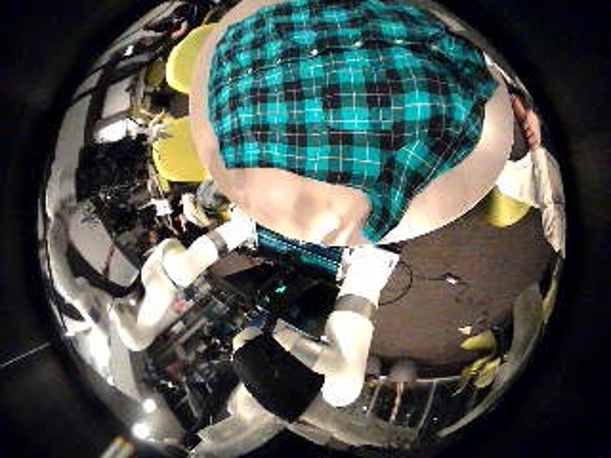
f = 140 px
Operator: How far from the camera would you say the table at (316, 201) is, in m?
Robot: Roughly 0.293 m.
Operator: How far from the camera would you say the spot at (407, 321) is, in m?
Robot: Roughly 1.180 m.
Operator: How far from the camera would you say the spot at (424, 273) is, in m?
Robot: Roughly 0.908 m.
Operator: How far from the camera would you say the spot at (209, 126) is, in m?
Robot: Roughly 0.350 m.
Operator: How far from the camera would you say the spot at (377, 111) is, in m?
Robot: Roughly 0.161 m.
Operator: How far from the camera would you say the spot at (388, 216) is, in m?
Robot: Roughly 0.217 m.
